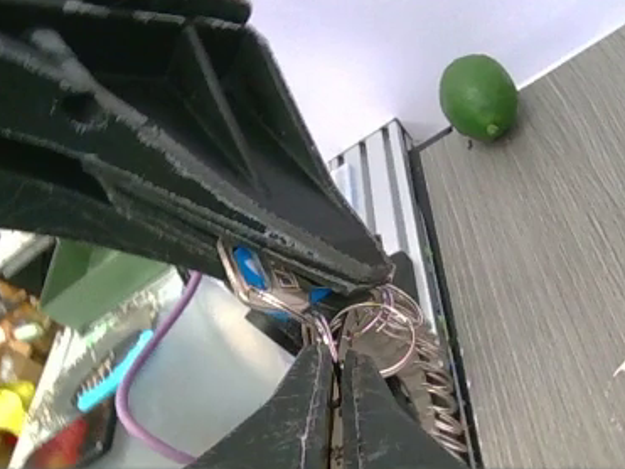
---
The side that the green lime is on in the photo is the right.
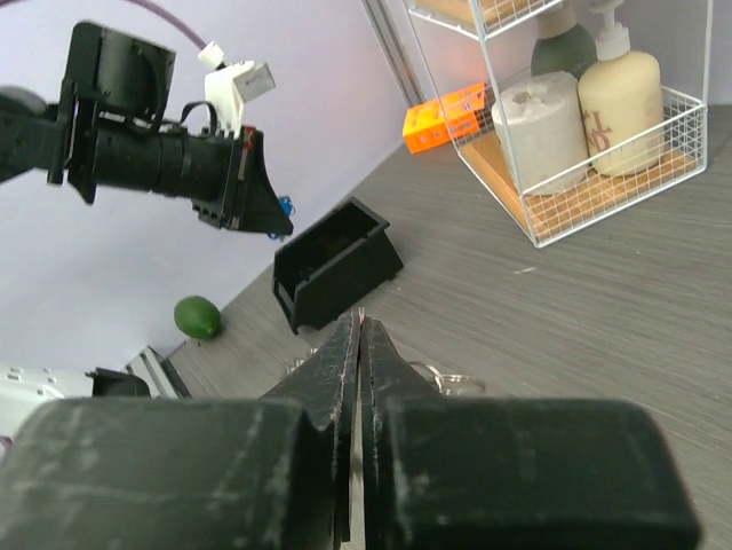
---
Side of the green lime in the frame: left.
